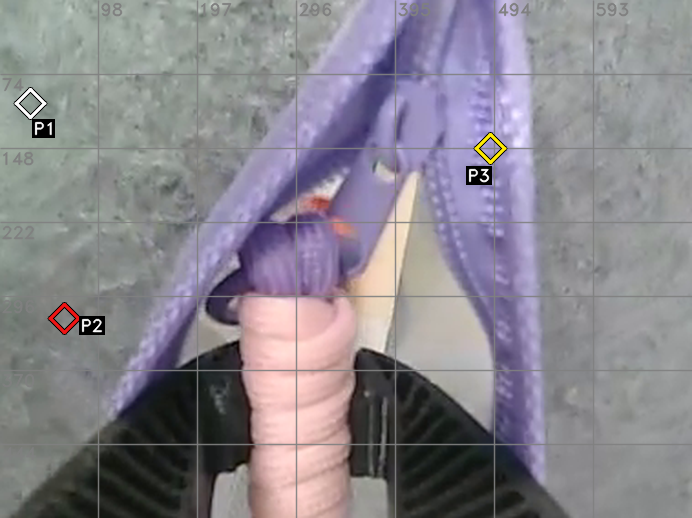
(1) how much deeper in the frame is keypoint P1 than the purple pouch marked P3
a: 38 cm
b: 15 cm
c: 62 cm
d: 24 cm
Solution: b: 15 cm
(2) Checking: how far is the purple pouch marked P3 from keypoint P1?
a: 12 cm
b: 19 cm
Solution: b: 19 cm
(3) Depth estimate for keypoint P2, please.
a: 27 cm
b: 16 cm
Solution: a: 27 cm
